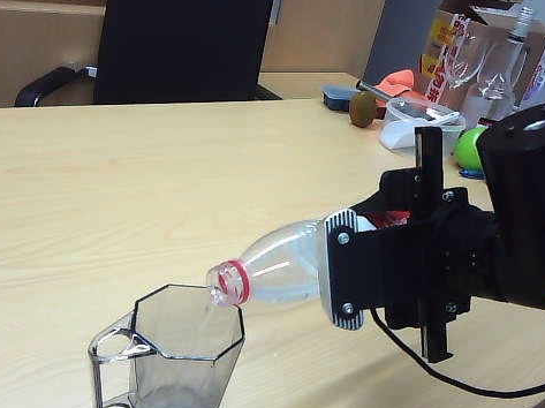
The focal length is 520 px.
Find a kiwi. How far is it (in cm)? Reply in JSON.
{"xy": [368, 105], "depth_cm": 106.4}
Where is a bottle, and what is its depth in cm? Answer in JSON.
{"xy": [275, 269], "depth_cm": 36.5}
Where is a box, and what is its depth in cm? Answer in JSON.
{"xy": [460, 38], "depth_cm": 112.0}
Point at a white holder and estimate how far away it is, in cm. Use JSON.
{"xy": [419, 116], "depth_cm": 103.9}
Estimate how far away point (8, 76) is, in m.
1.366
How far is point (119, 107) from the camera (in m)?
0.929
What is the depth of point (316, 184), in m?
0.826
